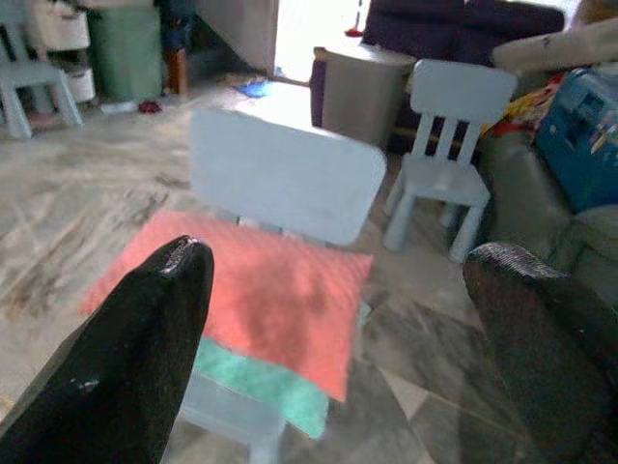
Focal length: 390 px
am i right that the spot at (212,174) is further from camera than the spot at (98,325)
Yes or no?
yes
am i right that the spot at (150,298) is further from camera than the spot at (204,191)
Yes or no?
no
am i right that the spot at (325,363) is further from camera than the spot at (414,309)
Yes or no?
no
From the camera, how far is the spot at (227,330)? Reply in plain English.
It's roughly 57.5 cm from the lens.
